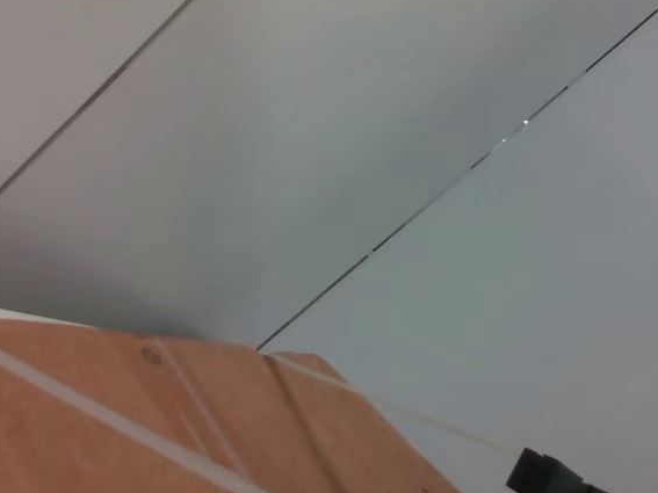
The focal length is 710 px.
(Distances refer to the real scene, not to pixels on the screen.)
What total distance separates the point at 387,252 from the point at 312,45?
0.256 m

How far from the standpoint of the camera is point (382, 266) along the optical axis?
0.784m

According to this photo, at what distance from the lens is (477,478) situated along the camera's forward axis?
710mm

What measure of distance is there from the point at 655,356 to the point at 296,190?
0.373 metres

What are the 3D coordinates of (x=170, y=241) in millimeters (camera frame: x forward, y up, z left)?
(708, 5, 160)

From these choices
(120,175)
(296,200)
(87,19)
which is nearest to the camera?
(87,19)

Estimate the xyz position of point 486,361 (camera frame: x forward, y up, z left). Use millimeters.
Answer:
(725, -117, -160)

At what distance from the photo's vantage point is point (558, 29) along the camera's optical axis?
27.93 inches

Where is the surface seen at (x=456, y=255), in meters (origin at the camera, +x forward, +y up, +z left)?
(0.755, -0.010, -0.135)

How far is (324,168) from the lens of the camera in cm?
71.7

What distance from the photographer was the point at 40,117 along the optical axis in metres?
0.571

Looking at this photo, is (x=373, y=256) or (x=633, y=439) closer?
(x=633, y=439)

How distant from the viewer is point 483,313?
735mm

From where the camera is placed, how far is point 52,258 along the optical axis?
26.30 inches

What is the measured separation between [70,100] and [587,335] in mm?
516

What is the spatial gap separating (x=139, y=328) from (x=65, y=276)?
0.116 meters

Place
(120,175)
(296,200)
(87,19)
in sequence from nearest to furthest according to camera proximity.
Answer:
(87,19)
(120,175)
(296,200)

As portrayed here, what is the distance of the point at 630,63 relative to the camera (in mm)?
722

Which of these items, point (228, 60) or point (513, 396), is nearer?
point (228, 60)

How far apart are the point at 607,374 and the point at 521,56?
320mm

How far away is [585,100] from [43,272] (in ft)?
1.848

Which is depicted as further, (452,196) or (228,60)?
(452,196)

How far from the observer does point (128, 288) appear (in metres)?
0.729
